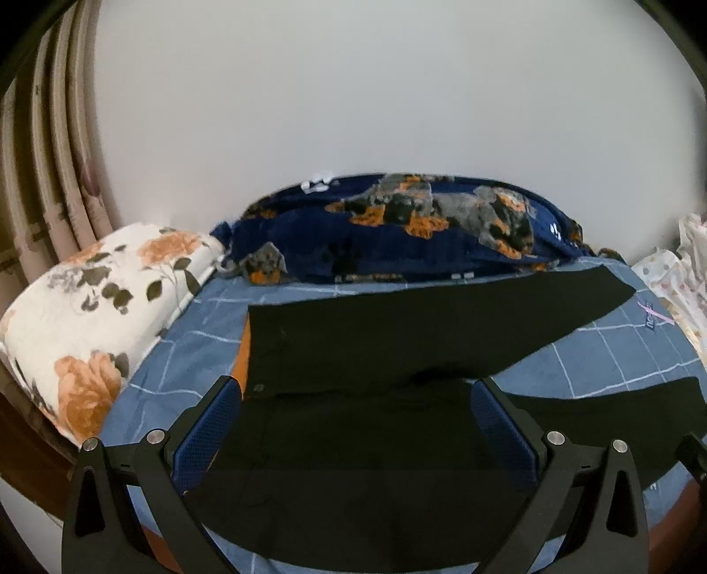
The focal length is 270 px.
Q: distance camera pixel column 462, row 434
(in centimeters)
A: 24
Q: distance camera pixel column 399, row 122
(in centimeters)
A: 50
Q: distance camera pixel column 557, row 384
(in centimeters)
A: 28
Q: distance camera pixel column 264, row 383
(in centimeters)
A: 33
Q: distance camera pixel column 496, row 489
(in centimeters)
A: 19
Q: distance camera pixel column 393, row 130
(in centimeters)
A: 52
